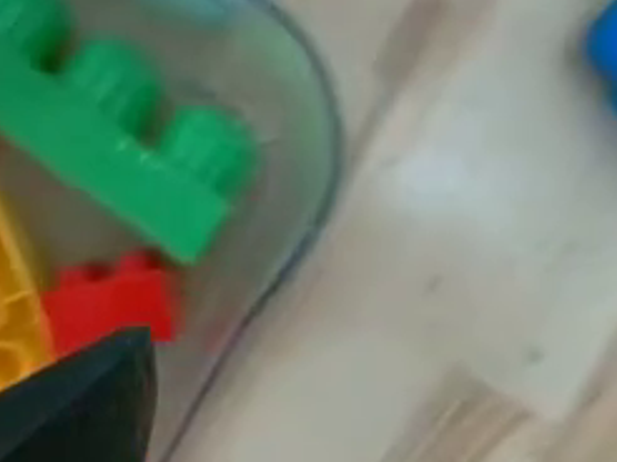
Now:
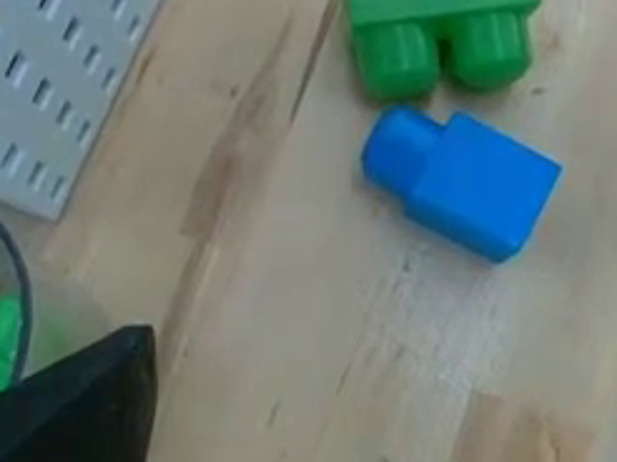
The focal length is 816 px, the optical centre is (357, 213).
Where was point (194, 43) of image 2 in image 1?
out of view
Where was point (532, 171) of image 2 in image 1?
out of view
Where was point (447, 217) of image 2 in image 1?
out of view
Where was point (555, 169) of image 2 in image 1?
out of view
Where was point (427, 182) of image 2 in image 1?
out of view
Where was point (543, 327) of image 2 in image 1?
out of view
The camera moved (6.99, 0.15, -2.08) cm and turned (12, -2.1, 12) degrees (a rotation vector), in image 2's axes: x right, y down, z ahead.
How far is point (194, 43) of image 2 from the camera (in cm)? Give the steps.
Match in image 1: out of view, so can't triangulate
Depth ≈ 28.9 cm
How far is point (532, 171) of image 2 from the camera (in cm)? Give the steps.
Match in image 1: out of view, so can't triangulate
Depth ≈ 25.3 cm
